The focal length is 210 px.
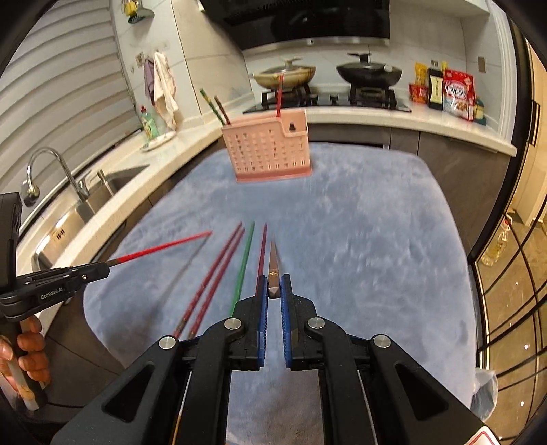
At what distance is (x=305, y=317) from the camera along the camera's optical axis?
84 millimetres

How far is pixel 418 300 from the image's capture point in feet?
0.738

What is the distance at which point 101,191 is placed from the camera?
71.3 centimetres

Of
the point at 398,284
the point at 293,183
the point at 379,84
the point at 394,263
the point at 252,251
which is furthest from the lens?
the point at 379,84

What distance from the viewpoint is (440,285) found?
22.9 cm

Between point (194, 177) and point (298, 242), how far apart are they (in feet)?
1.358

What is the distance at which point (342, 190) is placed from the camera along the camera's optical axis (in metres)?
0.419

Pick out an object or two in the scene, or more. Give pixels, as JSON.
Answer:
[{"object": "brown chopstick", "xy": [272, 264]}]

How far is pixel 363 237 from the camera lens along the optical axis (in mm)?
322

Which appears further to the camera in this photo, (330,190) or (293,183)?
(293,183)

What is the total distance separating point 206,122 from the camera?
895 millimetres

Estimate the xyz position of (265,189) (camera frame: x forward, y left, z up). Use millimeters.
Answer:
(469, 20, 91)

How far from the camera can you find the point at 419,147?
0.645m

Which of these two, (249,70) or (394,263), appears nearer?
(394,263)

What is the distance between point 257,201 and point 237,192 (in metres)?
0.071

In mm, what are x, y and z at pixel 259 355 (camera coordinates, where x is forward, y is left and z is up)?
(65, 5, -44)

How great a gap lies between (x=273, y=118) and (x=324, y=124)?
0.436 metres

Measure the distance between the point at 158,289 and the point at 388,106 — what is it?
3.253 feet
